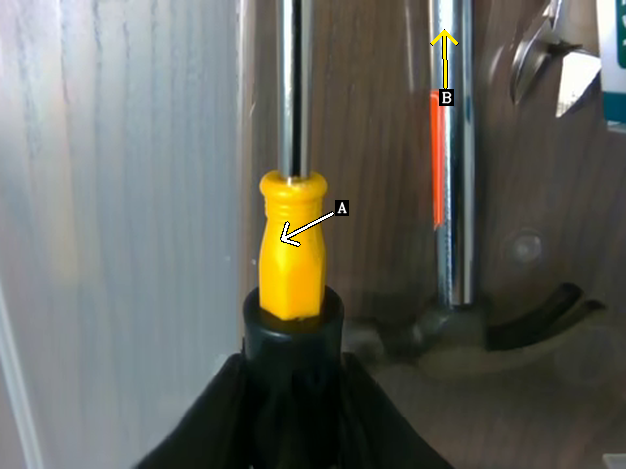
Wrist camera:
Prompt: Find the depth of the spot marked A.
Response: about 7.1 centimetres

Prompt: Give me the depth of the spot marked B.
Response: about 10.4 centimetres

